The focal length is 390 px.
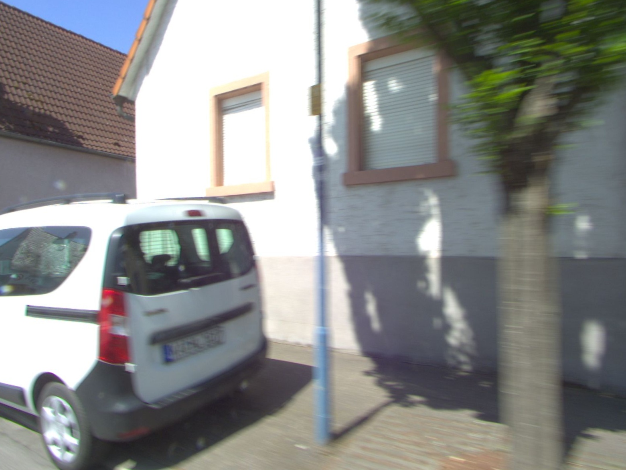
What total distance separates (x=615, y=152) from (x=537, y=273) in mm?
2246

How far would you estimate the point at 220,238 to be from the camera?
3.16m

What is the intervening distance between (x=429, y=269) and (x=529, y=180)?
2.31 m

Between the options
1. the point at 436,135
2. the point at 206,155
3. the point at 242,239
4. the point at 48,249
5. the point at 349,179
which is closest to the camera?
the point at 48,249

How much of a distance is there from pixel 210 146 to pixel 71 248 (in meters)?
3.48

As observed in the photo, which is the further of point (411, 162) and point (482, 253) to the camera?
point (411, 162)

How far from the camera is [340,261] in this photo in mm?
4768

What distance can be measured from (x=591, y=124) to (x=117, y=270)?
2.70 meters

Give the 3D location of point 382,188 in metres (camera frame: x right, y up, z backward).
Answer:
(0.81, 0.52, -4.64)

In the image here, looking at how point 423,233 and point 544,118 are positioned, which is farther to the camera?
point 423,233

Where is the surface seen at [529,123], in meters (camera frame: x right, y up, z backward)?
(1.11, 0.55, -2.06)

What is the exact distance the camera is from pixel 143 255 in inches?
98.1

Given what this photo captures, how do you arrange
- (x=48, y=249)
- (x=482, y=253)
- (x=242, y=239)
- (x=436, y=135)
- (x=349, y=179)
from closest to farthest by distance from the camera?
(x=48, y=249)
(x=242, y=239)
(x=482, y=253)
(x=436, y=135)
(x=349, y=179)

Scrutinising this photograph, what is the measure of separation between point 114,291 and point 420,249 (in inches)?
125

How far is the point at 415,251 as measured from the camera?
4459 millimetres

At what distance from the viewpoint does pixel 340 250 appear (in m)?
4.85

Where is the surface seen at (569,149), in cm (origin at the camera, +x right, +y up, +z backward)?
(130, 42, -204)

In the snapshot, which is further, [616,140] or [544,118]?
[616,140]

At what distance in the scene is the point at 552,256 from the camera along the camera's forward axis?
212 centimetres

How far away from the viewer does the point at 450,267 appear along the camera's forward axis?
4210 mm

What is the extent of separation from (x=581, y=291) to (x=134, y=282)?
3.77 meters

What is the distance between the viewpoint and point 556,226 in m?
2.12

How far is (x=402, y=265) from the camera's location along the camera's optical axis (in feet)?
14.6
